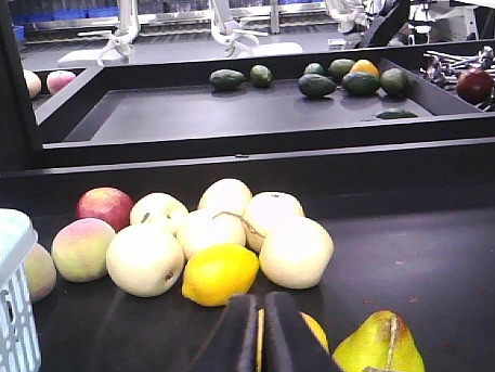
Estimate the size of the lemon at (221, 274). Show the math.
Physical size ≈ 8.0 cm
Edge pixels: (183, 274), (256, 274)
Apparent size = 256 - 183 = 73 px
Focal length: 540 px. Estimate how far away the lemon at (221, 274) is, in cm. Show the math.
Distance from the camera = focal length * physical size / apparent size = 540 * 8.0 / 73 = 59.2 cm
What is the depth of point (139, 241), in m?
0.599
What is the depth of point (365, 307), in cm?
57.7
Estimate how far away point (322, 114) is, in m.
1.253
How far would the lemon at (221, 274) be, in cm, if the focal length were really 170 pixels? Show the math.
Distance from the camera = focal length * physical size / apparent size = 170 * 8.0 / 73 = 18.6 cm
